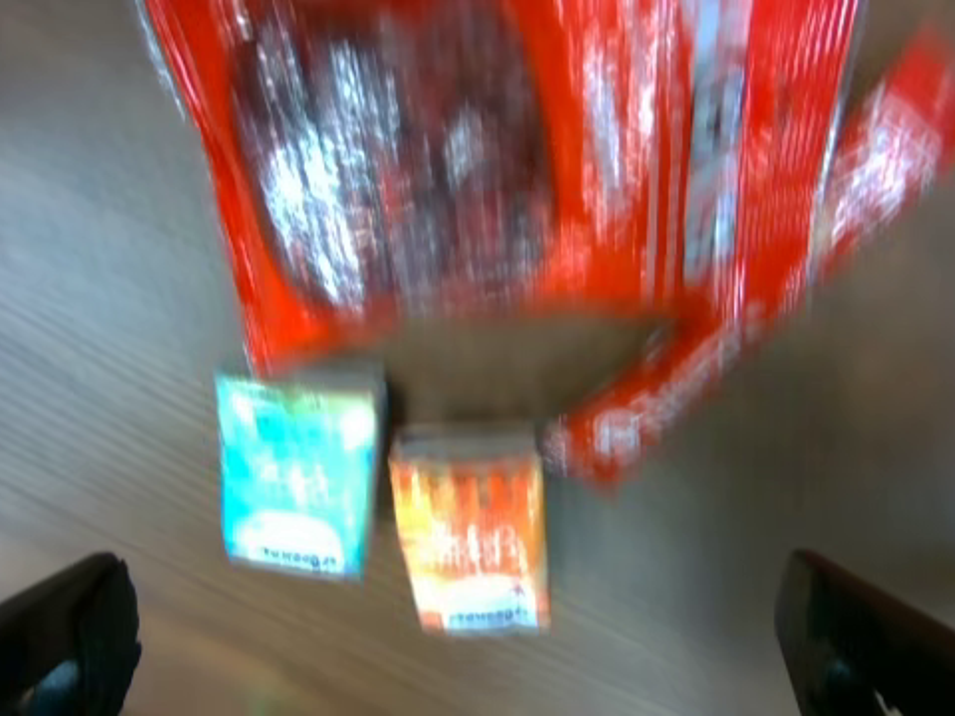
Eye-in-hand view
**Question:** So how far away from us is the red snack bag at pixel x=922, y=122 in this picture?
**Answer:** 171 mm

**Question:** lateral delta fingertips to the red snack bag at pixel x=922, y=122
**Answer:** Right 125 mm

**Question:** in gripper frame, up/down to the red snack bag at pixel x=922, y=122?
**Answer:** Up 54 mm

